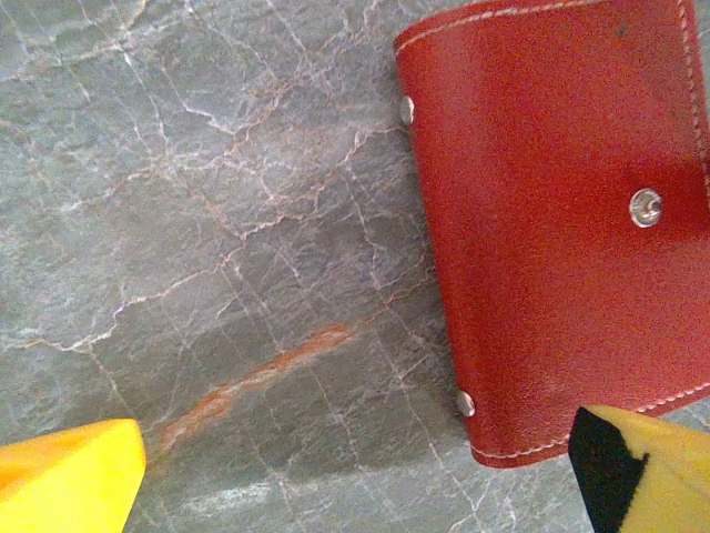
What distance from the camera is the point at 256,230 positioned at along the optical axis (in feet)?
0.35

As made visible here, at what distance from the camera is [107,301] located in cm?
10.2

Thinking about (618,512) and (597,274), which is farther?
(597,274)

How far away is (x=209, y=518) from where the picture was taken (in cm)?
10.8

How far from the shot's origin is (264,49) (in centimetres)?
10.5

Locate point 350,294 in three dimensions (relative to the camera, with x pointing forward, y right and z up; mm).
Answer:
(111, 0, -7)

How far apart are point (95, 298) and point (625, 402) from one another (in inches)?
5.18

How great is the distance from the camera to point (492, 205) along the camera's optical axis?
98 millimetres

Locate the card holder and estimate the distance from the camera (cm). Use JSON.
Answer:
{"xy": [555, 222], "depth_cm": 10.0}

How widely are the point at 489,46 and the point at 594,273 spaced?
5.8 cm

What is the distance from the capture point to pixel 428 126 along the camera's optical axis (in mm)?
99

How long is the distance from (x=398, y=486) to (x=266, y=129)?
9.8 cm

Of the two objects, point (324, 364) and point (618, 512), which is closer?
point (618, 512)

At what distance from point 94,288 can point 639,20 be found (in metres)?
0.14

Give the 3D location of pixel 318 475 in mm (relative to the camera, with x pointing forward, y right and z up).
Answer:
(112, -8, -54)

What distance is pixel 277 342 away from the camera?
4.29 inches

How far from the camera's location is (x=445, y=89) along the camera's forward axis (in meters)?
0.10
